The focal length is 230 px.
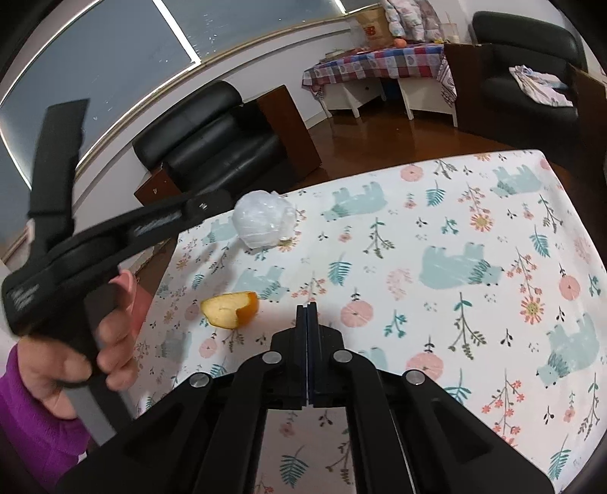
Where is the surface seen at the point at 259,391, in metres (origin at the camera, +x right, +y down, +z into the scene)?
(-0.013, 0.042, 0.060)

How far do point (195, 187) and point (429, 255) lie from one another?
1.117 metres

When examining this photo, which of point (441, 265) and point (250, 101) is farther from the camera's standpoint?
point (250, 101)

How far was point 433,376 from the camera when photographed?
0.107 metres

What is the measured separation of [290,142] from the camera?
44.63 inches

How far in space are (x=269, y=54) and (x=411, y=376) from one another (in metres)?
2.134

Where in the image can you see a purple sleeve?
(34, 425)

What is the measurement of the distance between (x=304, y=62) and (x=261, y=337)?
2.223 metres

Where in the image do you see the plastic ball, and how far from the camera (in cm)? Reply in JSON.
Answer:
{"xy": [263, 220], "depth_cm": 20.9}

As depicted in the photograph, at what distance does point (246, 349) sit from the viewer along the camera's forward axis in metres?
0.177

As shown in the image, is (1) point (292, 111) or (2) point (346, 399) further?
(1) point (292, 111)

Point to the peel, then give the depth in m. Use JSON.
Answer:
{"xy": [231, 310], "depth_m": 0.177}

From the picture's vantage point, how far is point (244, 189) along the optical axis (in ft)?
3.624

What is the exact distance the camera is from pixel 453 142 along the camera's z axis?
0.996 m

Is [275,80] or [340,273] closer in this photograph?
[340,273]

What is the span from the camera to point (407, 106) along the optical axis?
4.155 feet

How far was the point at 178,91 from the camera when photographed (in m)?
1.183

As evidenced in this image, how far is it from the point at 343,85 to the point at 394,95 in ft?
1.792

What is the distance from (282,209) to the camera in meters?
0.209

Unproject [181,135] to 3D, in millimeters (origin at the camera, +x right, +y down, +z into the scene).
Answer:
(-794, -747, 1229)
